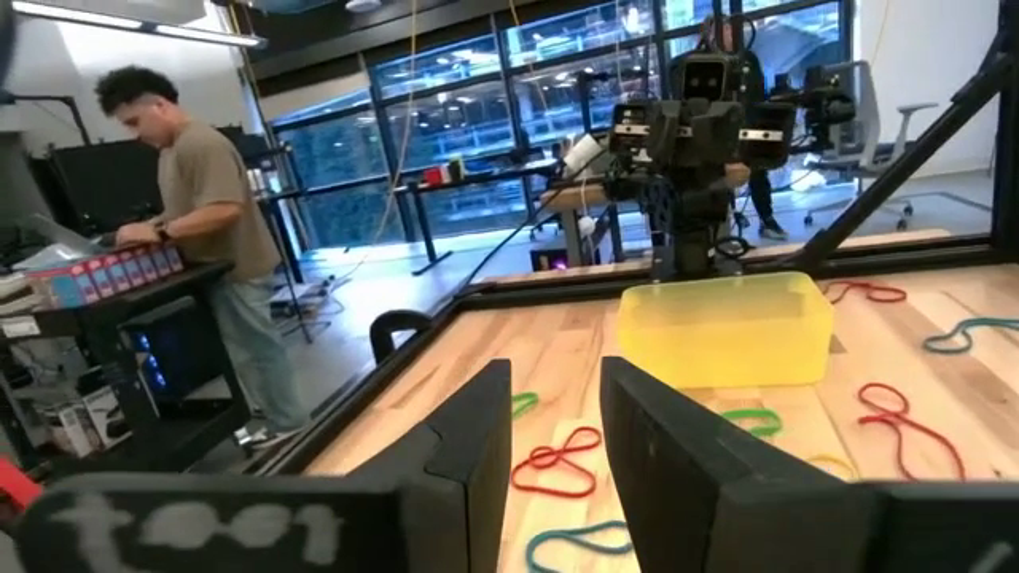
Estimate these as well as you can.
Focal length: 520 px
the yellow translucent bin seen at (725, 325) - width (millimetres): 182
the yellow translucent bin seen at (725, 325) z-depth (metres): 0.455
